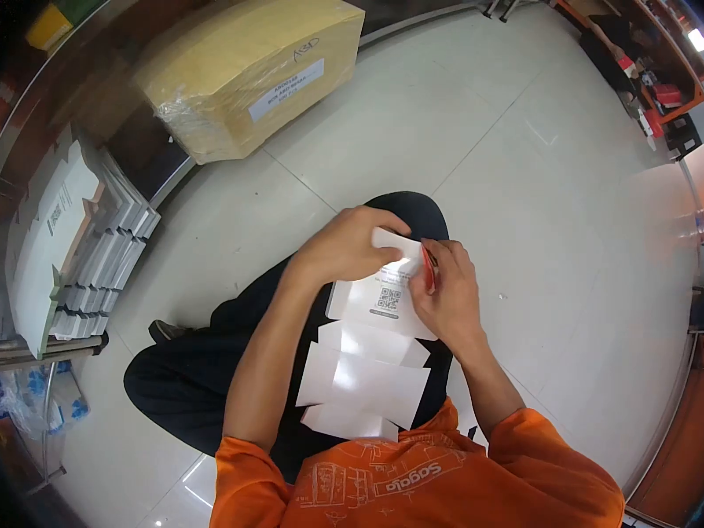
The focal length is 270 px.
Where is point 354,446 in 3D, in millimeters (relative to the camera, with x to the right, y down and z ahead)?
(1, 259, 320)

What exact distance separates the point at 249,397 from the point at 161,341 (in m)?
0.295

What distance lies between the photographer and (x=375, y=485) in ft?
0.868

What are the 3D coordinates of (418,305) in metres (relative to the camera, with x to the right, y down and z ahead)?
(0.077, 0.048, 0.304)

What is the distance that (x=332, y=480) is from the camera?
0.248 metres

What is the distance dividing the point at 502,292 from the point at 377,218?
452 millimetres

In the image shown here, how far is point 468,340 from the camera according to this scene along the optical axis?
281 mm

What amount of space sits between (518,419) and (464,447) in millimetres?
103

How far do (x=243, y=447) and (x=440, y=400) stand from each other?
12.87 inches

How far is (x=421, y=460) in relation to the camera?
0.278 m

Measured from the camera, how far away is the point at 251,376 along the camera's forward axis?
0.243 m

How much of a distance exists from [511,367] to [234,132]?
0.770 metres

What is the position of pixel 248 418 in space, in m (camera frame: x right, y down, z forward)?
(-0.113, 0.164, 0.240)

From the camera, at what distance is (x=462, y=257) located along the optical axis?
12.06 inches

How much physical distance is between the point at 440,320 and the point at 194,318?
1.493 ft

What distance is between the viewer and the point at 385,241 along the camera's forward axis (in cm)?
35.2

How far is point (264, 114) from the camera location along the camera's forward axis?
1.241 ft

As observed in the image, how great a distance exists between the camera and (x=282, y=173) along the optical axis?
1.863 ft

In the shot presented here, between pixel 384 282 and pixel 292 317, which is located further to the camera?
pixel 384 282
